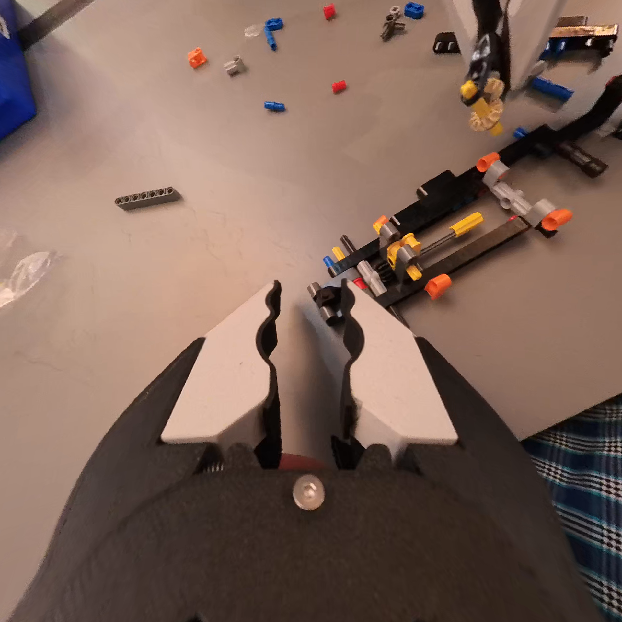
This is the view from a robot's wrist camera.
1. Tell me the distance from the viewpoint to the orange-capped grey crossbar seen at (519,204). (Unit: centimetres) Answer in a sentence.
The z-distance from the camera to the orange-capped grey crossbar seen at (519,204) is 14.1 centimetres.
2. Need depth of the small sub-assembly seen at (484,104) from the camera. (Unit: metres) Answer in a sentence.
The z-distance from the camera to the small sub-assembly seen at (484,104) is 0.111 metres.
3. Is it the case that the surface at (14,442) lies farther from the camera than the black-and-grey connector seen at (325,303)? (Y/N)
Y
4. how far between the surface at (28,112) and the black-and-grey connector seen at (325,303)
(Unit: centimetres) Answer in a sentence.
The direct distance between the surface at (28,112) and the black-and-grey connector seen at (325,303) works out to 37.9 centimetres.
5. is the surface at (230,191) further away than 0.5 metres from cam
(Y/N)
N
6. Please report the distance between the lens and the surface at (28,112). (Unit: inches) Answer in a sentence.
The surface at (28,112) appears at a camera distance of 10.6 inches.
